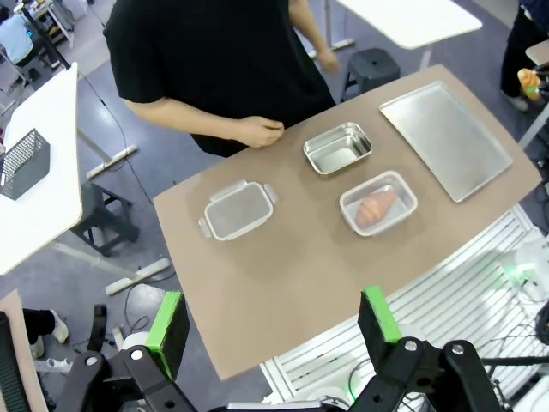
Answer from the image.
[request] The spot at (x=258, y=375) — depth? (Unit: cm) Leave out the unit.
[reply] 152.1
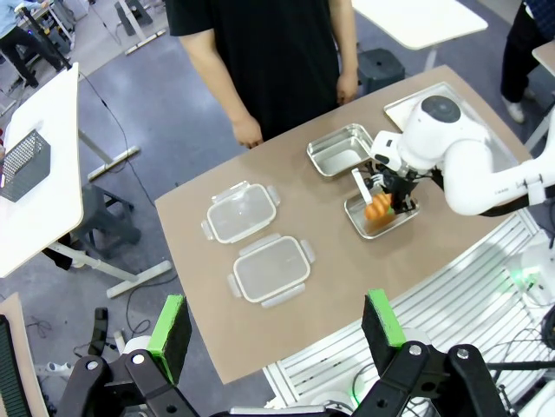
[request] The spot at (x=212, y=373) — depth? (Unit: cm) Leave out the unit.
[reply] 156.3
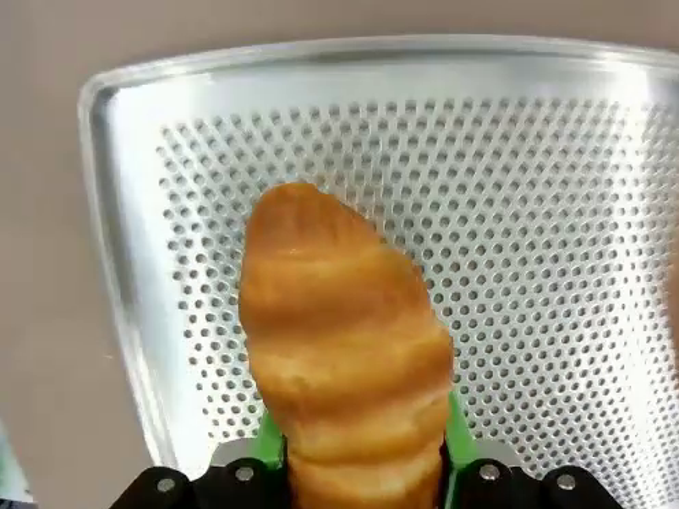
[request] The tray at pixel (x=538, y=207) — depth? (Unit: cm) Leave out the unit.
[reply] 20.9
